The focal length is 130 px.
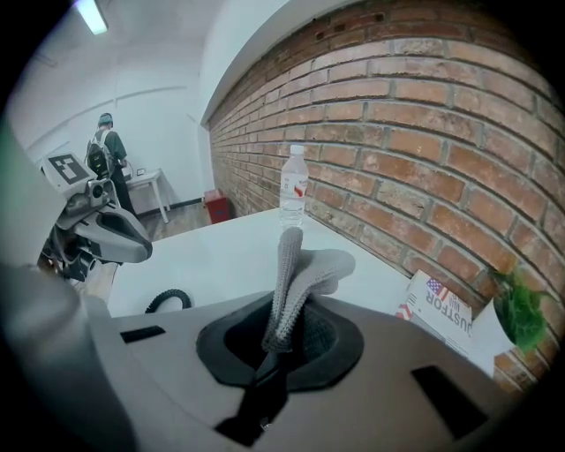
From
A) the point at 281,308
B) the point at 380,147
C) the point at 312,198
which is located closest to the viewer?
the point at 281,308

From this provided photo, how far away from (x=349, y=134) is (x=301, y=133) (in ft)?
0.583

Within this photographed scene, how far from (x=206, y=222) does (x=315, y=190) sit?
6.017 ft

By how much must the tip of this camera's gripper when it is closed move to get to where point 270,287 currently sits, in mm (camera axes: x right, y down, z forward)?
(-19, 60, 125)

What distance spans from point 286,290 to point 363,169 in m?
0.323

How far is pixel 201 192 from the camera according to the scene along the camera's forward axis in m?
2.276

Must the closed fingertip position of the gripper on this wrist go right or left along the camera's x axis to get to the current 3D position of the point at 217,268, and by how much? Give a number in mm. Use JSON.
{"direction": "left", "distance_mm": 134}

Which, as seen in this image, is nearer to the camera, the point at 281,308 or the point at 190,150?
the point at 281,308

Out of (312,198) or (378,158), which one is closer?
(378,158)

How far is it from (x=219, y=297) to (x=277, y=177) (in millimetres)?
511

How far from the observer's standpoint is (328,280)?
0.326ft

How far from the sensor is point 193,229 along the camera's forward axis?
5.359 feet

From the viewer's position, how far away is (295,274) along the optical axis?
0.101m

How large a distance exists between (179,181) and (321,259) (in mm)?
2795

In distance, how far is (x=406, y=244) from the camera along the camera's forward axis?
0.238 metres

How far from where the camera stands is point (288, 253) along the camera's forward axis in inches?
4.60

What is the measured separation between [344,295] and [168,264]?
1.256 ft

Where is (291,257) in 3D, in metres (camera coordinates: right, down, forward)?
(0.006, 0.027, 0.114)

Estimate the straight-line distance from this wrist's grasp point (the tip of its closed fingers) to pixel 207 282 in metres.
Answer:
0.192

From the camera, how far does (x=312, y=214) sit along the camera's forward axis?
0.466 meters

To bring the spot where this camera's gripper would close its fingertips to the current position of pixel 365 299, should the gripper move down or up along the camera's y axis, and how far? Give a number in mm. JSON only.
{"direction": "down", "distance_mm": 85}

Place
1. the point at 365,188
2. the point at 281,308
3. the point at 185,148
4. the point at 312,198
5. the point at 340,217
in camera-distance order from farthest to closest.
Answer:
the point at 185,148 > the point at 312,198 > the point at 340,217 > the point at 365,188 > the point at 281,308

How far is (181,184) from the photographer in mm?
2017

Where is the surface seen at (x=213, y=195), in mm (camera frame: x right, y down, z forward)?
(-731, -309, 1257)

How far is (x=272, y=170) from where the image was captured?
23.39 inches

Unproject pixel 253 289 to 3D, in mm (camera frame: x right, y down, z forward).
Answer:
(-56, 115, 226)

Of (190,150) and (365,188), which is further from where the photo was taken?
(190,150)
